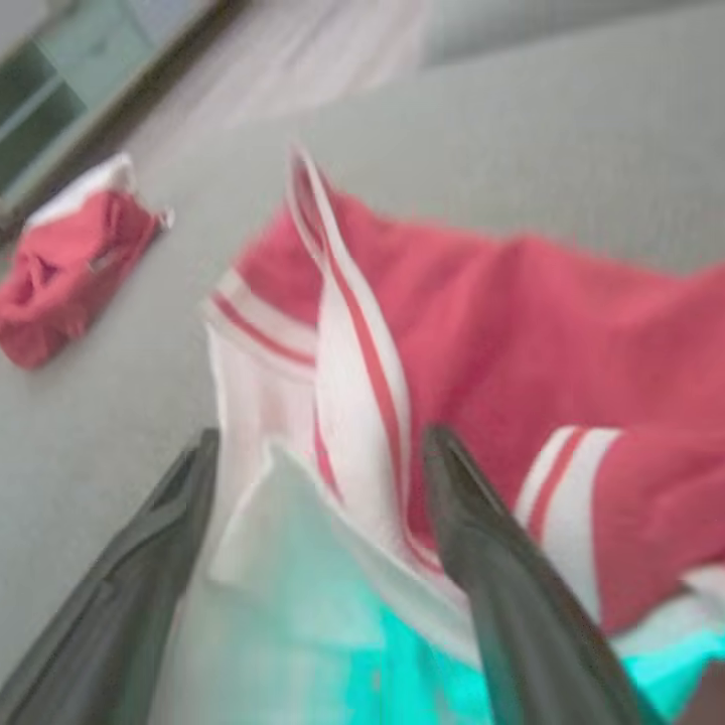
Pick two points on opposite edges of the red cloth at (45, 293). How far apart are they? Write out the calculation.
Real size ≈ 15.1 cm
Edge pixels: (4, 350), (121, 191)
Size in pixels = √((121 − 4)² + (350 − 191)²) = 197 px
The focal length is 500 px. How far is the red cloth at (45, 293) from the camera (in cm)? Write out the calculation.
Depth = focal length × real size ÷ size in pixels = 500 × 15.1 ÷ 197 = 38.3 cm
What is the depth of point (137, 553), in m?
0.08
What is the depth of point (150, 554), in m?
0.08
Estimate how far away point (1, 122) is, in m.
1.84
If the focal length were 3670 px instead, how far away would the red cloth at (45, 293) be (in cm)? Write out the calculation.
Depth = focal length × real size ÷ size in pixels = 3670 × 15.1 ÷ 197 = 281.3 cm
